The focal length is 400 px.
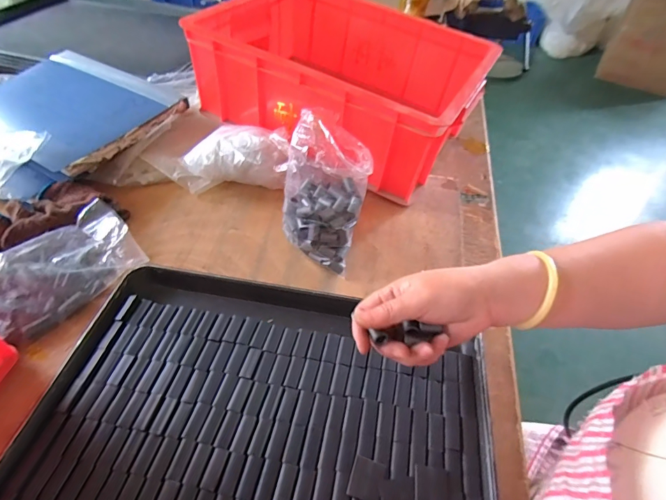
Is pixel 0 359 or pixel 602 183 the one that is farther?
pixel 602 183

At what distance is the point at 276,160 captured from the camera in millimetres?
527

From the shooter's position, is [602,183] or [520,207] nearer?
[520,207]

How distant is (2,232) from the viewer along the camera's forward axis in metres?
0.488

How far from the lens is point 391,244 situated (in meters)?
0.522

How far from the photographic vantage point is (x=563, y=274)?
33.0cm

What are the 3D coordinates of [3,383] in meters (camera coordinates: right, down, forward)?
(-0.322, 0.130, 0.387)

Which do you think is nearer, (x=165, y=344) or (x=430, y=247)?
(x=165, y=344)

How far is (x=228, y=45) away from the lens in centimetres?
53.0

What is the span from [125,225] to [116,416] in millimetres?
250

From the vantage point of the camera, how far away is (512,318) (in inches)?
13.16

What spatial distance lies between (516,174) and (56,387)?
1.953 metres

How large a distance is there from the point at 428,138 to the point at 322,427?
13.91 inches

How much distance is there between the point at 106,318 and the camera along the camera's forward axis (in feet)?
1.357

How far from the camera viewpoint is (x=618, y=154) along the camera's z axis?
7.010ft

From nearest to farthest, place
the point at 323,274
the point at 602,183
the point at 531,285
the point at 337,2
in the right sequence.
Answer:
the point at 531,285, the point at 323,274, the point at 337,2, the point at 602,183

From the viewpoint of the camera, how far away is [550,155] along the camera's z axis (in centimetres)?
201.3

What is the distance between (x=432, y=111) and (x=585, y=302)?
0.514m

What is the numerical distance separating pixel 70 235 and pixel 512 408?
53.2cm

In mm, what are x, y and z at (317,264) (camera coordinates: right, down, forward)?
(-19, 18, 491)

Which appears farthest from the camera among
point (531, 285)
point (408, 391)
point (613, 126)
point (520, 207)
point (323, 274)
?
point (613, 126)

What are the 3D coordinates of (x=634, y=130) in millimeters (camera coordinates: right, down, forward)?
(1753, -693, 2303)

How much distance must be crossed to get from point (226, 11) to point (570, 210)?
1.696 meters
